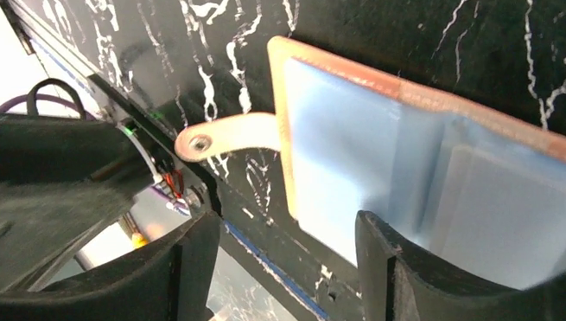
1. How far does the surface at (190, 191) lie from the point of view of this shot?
13.1 inches
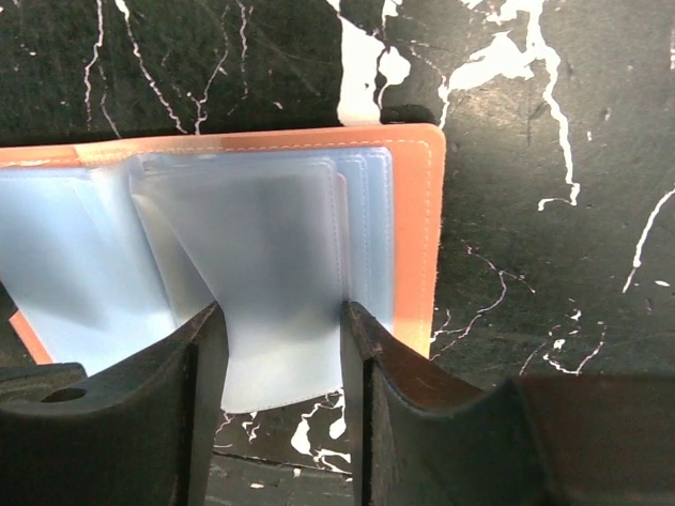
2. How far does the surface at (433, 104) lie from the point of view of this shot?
4.7 inches
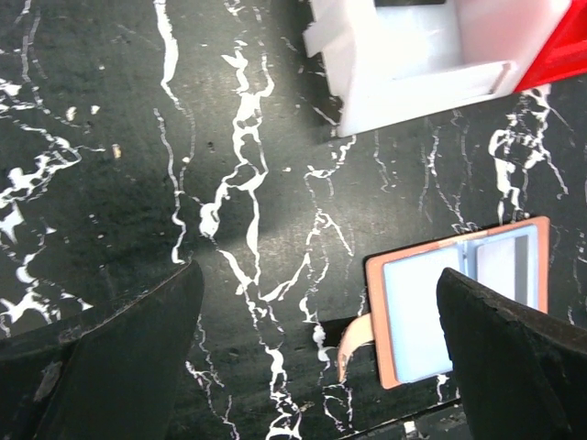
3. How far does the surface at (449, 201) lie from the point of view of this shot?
11.2 inches
